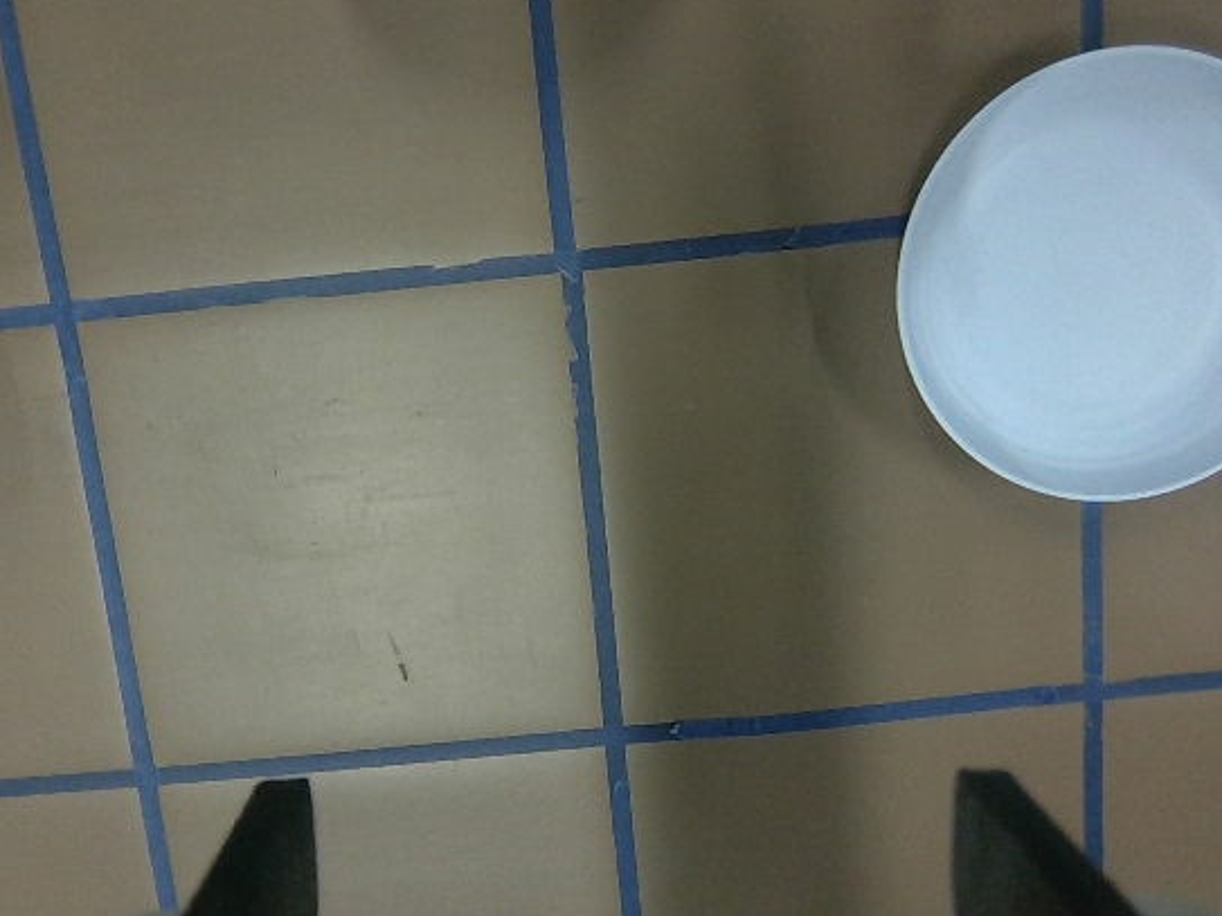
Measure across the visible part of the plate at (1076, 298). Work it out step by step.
True size: about 19.5 cm
Edges: (1079, 57), (1079, 498)
Size in the image = 498 - 57 = 441 px
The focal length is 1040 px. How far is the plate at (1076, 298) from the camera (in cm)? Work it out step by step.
Depth = focal length * true size / size in the image = 1040 * 19.5 / 441 = 46.0 cm
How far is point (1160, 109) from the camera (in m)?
0.462
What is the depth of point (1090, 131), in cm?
46.8
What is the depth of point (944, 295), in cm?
48.0
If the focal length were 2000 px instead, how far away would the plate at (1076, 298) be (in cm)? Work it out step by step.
Depth = focal length * true size / size in the image = 2000 * 19.5 / 441 = 88.4 cm
